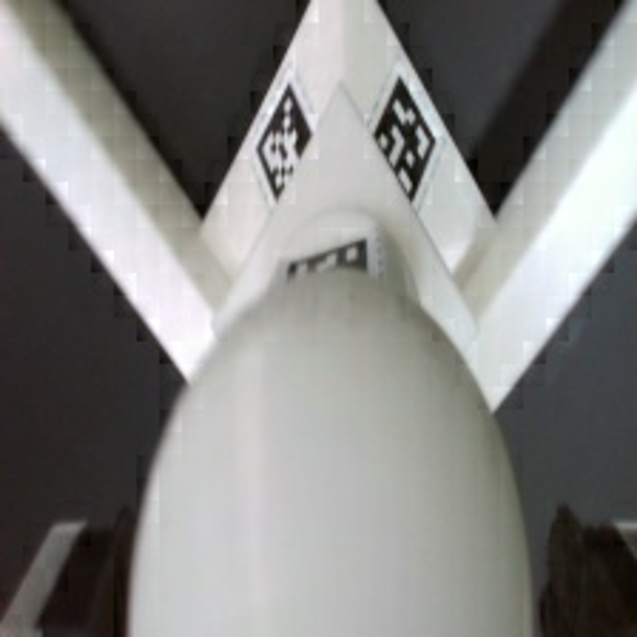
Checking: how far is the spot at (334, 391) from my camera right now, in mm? The spot at (334, 391) sits about 60 mm away.
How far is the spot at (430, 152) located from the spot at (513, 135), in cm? That's roughly 3.8 cm.
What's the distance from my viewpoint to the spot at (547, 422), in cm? It's 21.1 cm away.
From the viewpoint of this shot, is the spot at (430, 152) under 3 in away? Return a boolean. False
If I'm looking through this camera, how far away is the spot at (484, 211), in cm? Somewhere near 18.1 cm.
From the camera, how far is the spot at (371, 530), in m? 0.057 m or so.
